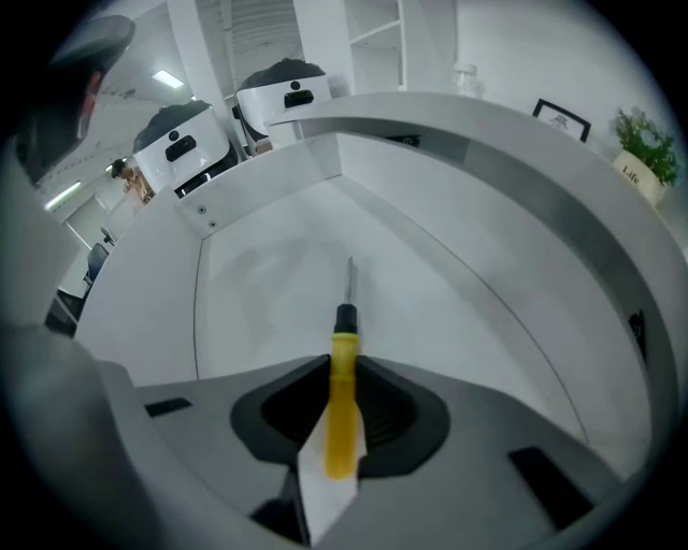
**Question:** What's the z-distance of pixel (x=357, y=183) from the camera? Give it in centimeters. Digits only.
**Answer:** 24.4

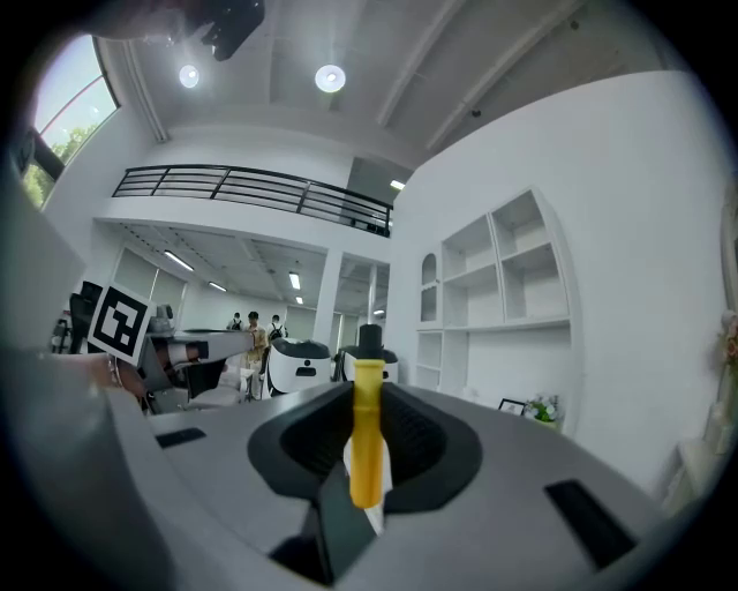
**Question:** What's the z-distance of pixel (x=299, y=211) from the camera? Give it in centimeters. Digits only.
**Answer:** 244.2

